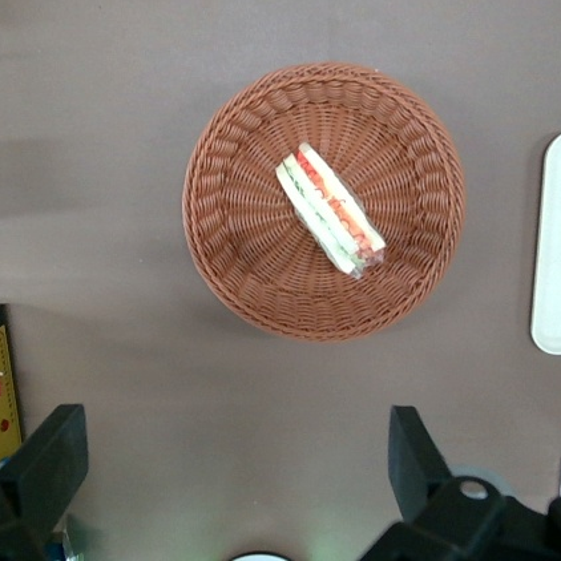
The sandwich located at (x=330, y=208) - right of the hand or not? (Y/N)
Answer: Y.
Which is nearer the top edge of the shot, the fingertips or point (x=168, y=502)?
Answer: The fingertips are closer to the top edge than point (x=168, y=502).
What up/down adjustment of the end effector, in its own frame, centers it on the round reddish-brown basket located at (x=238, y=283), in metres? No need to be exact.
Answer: You'd move 0.06 m down.
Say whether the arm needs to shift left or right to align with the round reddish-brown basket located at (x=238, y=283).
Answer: left
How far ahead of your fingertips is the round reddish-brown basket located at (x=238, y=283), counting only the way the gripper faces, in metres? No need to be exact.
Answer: 0.41 m or so.
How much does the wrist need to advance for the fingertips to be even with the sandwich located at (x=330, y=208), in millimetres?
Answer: Around 349 mm forward.
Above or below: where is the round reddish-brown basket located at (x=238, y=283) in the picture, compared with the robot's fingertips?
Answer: The round reddish-brown basket located at (x=238, y=283) appears above the robot's fingertips in the picture.
